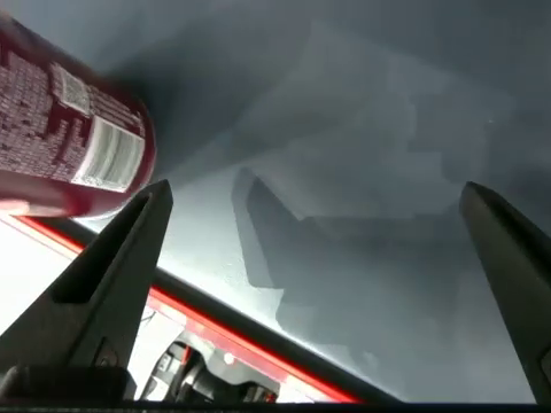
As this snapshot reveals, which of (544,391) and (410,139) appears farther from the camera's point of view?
(410,139)

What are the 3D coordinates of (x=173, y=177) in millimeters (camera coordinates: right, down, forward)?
(-46, -13, 172)

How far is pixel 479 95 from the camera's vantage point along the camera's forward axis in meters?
0.157

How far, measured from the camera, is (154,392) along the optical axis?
0.937 metres

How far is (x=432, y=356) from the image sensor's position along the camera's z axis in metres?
0.149

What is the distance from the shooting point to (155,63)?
0.180m

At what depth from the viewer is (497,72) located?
6.17 inches

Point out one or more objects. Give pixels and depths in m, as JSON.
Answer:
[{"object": "maroon chip can", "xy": [22, 138], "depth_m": 0.104}]

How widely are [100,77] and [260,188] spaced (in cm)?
7.6

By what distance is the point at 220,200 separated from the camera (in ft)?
0.552

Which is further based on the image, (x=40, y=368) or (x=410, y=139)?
(x=410, y=139)

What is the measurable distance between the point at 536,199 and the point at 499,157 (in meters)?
0.022

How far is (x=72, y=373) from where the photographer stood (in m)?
0.064

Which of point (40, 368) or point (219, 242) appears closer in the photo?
point (40, 368)

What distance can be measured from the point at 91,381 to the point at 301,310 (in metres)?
0.104

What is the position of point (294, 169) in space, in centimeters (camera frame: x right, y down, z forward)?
(0.8, -1.6, 16.5)

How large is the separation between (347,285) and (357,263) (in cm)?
1.0

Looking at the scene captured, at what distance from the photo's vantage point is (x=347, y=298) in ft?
0.511
